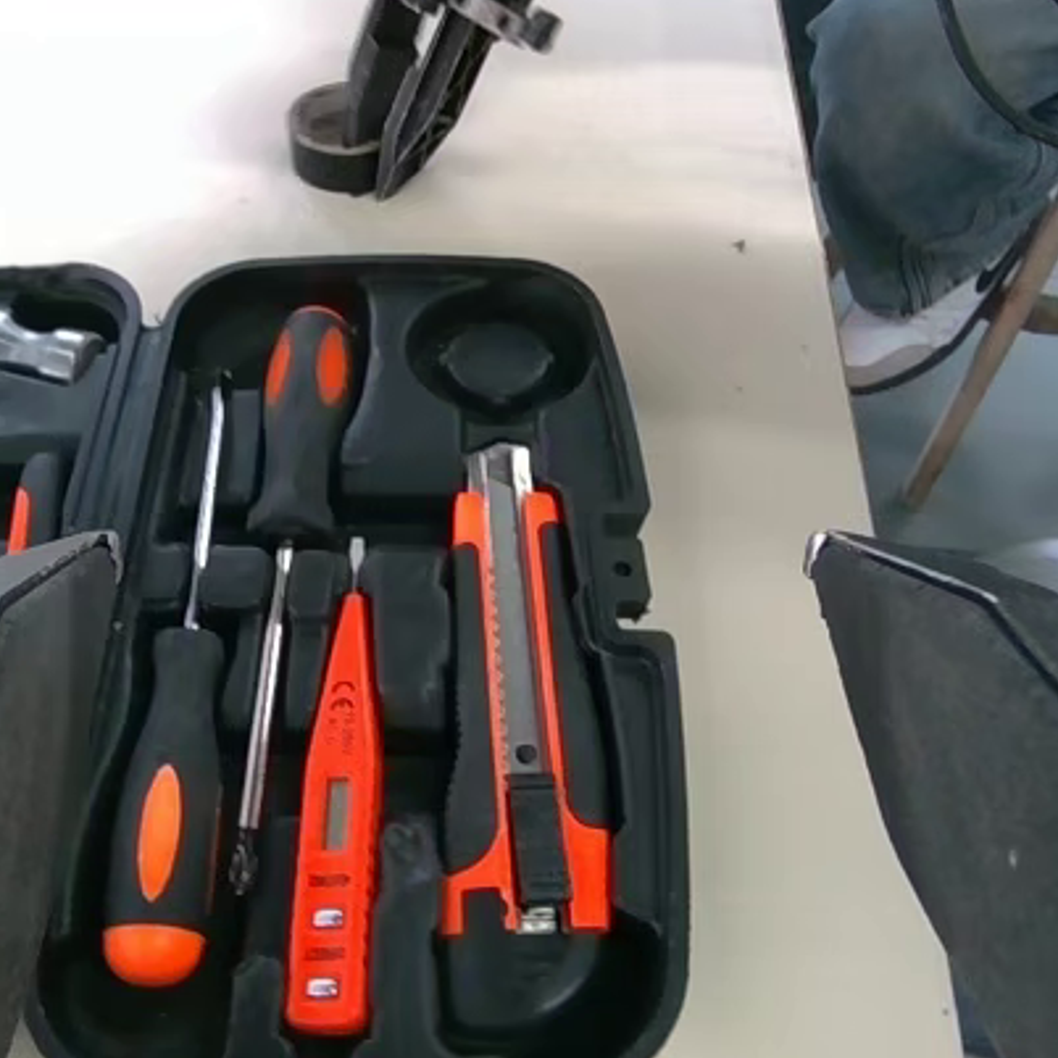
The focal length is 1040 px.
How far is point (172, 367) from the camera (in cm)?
29.8
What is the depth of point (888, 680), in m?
0.09
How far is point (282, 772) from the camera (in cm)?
23.7
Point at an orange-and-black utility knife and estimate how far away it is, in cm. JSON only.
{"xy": [327, 1001], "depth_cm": 20.2}
